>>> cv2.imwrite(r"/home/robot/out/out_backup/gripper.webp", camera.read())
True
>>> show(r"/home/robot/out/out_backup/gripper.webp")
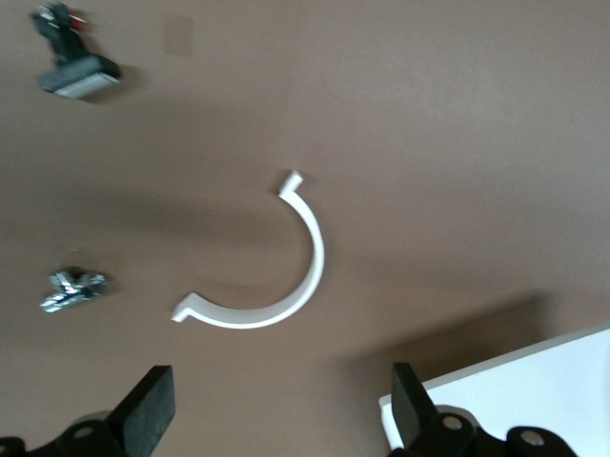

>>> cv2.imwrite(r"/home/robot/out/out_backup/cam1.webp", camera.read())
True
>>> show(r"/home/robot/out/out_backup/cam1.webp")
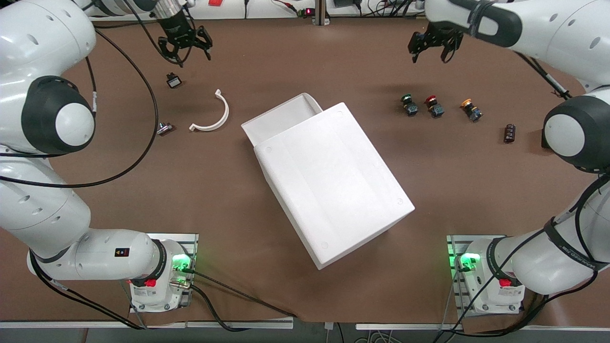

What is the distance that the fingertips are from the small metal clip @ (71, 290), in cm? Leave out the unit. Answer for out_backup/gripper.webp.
28.7

